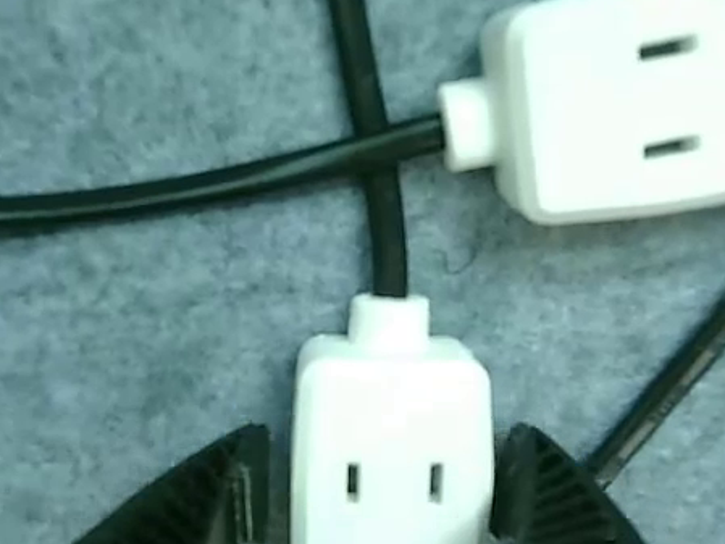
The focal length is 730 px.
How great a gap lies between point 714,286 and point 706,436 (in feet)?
0.09

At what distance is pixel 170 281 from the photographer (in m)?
0.12

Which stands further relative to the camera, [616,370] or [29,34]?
[616,370]

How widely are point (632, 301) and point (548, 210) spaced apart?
0.114 ft

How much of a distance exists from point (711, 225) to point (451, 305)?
0.146 ft

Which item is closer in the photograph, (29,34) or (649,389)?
(29,34)

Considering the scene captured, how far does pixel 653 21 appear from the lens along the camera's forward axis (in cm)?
9.7

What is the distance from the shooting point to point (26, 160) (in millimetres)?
109

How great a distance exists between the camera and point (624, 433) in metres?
0.13

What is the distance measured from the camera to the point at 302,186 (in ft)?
0.38

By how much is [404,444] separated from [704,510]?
0.07 metres

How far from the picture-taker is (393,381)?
0.359 feet

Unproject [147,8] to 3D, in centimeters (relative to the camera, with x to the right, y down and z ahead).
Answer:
(-3.1, -3.8, 10.6)

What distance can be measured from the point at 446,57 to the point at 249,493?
72mm

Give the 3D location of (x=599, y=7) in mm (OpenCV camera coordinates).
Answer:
(30, -33, 96)

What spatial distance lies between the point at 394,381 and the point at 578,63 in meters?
0.05

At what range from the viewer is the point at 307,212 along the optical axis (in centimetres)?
11.6

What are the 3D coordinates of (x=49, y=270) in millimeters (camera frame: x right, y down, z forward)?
(-50, 0, 114)

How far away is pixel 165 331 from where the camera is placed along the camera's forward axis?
0.12 meters

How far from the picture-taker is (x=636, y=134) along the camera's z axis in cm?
10.0
